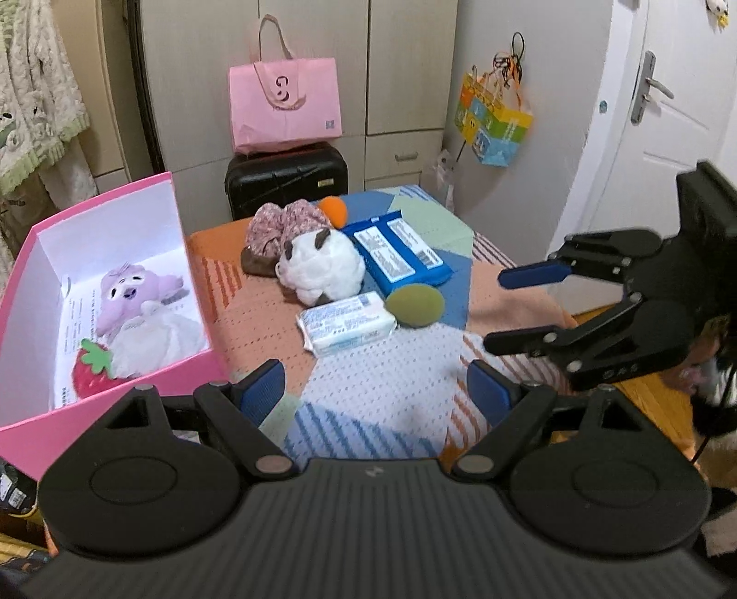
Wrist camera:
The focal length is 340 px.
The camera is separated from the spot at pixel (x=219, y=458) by 0.059 meters.
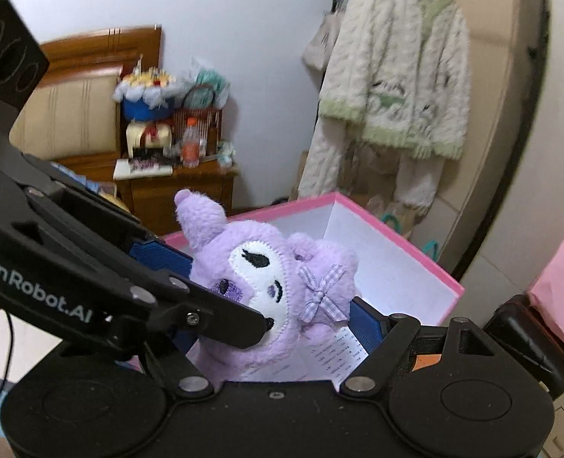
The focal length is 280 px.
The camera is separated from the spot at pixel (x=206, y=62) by 1.044 meters.
